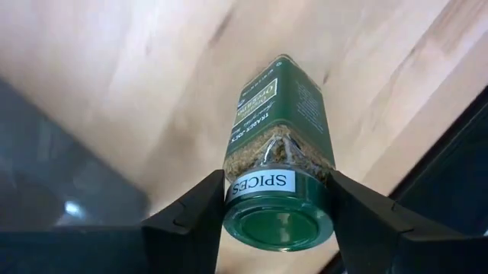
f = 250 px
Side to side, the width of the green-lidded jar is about five centimetres.
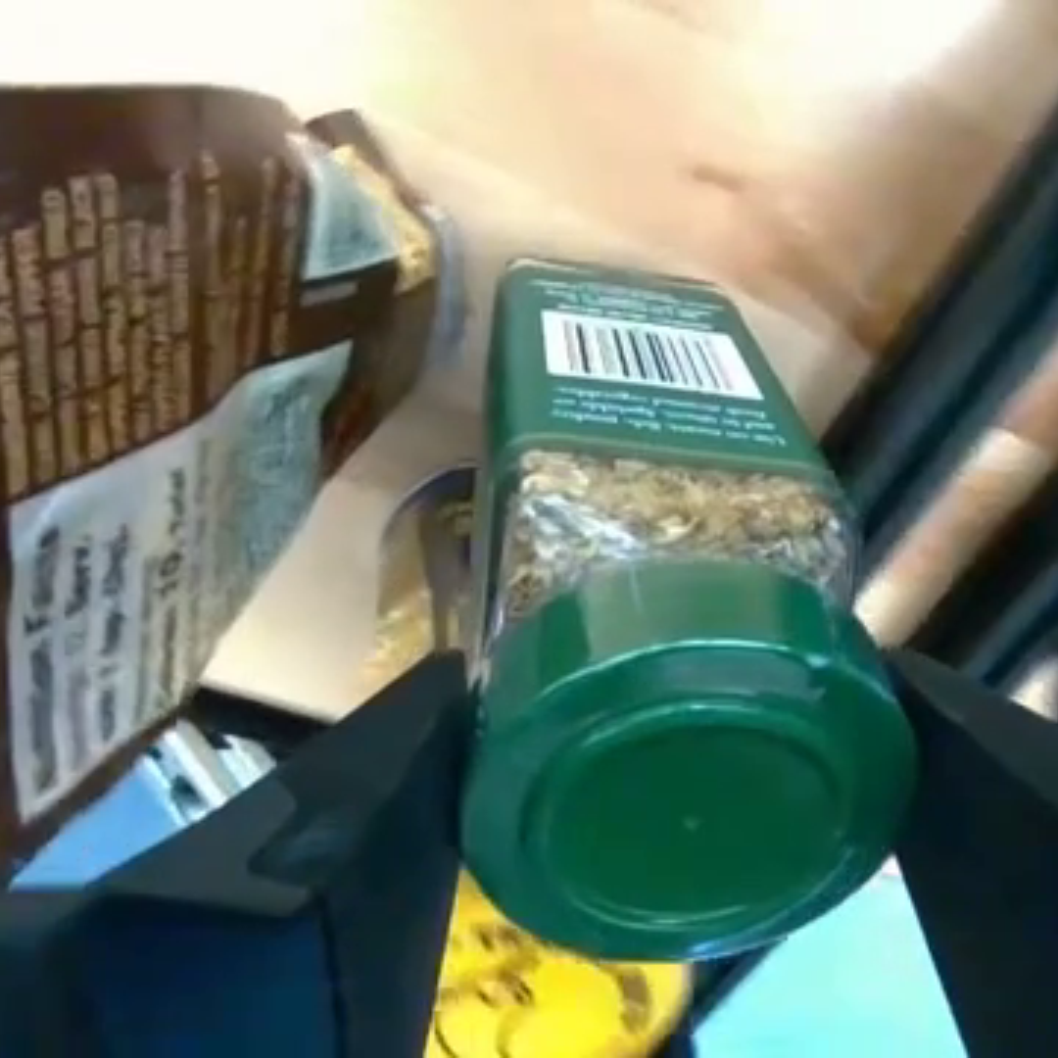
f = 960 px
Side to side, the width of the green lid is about four centimetres.
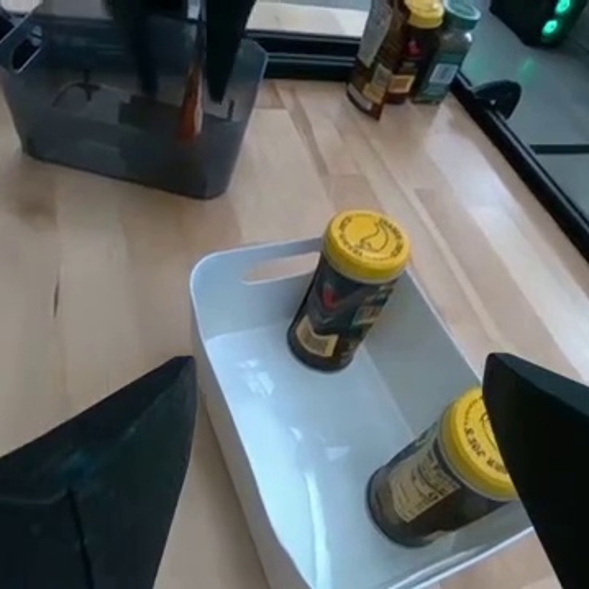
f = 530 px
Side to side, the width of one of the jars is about five centimetres.
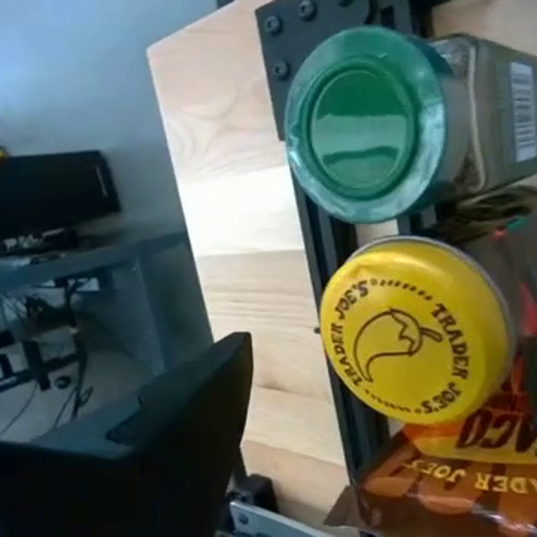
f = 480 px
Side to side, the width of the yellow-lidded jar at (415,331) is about five centimetres.
